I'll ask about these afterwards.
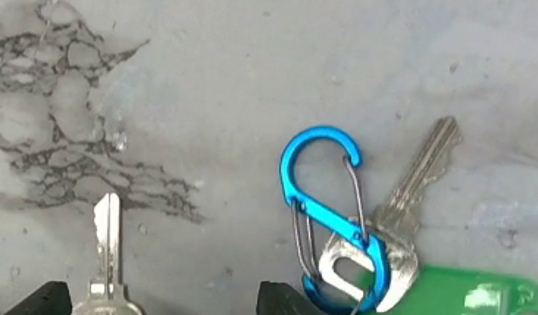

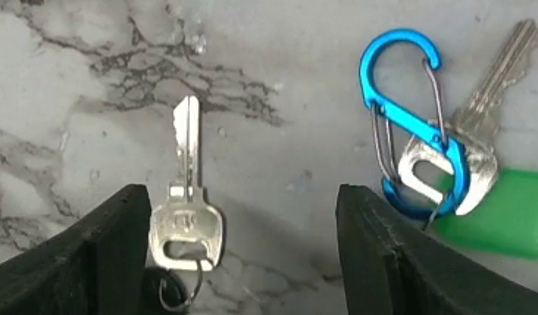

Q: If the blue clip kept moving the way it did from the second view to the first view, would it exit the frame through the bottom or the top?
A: the bottom
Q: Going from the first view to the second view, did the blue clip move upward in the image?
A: yes
